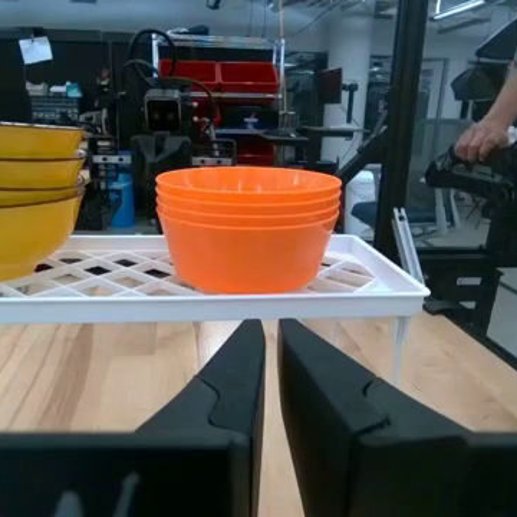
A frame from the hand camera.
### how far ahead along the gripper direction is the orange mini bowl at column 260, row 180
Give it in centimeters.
Roughly 25.4 cm.

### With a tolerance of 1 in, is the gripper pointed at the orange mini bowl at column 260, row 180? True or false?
True.

